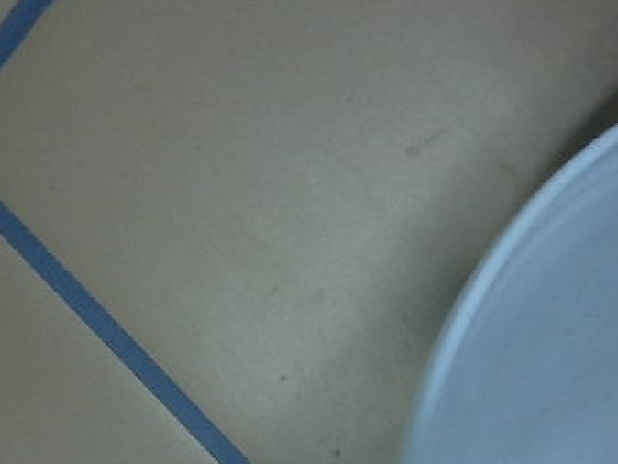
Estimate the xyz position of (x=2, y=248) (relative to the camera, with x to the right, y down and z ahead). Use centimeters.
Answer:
(-11.3, 0.7, 32.4)

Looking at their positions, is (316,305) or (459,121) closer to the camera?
(459,121)

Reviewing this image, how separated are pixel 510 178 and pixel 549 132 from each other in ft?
0.060

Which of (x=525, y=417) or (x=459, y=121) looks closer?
(x=525, y=417)

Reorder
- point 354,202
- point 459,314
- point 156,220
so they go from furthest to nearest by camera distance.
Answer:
1. point 156,220
2. point 354,202
3. point 459,314

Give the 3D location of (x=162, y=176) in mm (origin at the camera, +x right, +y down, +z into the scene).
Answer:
(-51, -19, 302)

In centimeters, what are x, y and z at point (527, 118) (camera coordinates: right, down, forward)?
(6.8, -3.6, 26.7)

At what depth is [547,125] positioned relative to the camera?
265 mm

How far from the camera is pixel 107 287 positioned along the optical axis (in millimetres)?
315

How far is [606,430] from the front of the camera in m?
0.228

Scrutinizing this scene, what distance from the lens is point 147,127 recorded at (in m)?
0.301

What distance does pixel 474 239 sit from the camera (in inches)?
10.92

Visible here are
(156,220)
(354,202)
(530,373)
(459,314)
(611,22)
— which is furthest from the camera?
(156,220)

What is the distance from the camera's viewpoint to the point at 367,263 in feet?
0.944

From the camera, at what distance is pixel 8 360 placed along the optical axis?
1.087 ft

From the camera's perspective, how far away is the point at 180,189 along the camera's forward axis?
30.1cm

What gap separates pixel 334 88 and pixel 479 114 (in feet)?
0.157

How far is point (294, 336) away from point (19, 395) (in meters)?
0.114

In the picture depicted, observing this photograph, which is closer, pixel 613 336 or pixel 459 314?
pixel 459 314

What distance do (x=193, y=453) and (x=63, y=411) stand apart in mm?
54

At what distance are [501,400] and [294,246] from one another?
10.7 cm

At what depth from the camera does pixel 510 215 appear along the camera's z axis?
0.272 metres

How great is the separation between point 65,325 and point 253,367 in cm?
7.4
